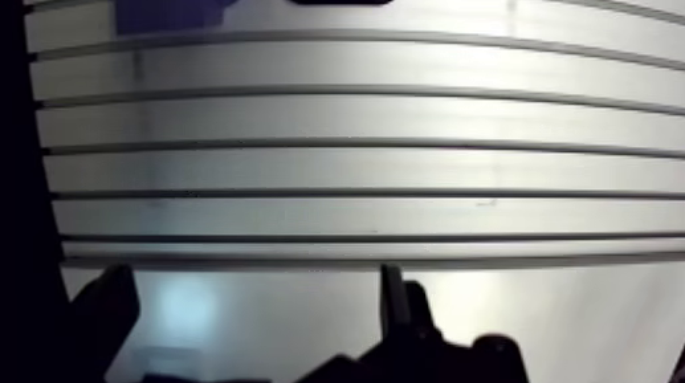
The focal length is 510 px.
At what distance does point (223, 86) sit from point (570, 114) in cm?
33.5

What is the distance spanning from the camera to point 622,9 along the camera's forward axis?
1.411ft

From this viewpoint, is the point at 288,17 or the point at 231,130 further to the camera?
the point at 231,130

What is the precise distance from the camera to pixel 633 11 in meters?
0.43

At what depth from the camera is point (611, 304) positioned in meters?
0.54

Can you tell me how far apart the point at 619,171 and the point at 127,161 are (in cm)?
50.9

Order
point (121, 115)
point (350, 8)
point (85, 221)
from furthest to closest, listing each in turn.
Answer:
point (85, 221) → point (121, 115) → point (350, 8)

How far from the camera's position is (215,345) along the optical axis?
0.55 meters

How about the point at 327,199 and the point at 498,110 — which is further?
the point at 327,199

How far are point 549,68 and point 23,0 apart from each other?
0.52m

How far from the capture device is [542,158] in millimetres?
480

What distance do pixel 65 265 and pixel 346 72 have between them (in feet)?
1.19

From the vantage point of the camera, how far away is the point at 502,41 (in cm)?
44.4

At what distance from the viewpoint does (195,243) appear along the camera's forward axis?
1.671 ft

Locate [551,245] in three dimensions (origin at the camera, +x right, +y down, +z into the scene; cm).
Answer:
(22.8, 5.7, 51.8)

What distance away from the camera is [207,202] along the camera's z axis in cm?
49.1

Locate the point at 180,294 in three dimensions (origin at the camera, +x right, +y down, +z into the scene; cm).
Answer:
(-17.4, 11.0, 52.0)

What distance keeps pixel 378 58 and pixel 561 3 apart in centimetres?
18.4

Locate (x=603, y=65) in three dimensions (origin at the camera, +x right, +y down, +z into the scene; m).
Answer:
(0.257, -0.127, 0.445)

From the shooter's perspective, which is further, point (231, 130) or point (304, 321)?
point (304, 321)

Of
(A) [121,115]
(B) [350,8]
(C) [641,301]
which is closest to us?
(B) [350,8]

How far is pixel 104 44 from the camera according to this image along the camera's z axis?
1.420 feet

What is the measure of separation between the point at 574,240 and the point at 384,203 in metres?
0.22
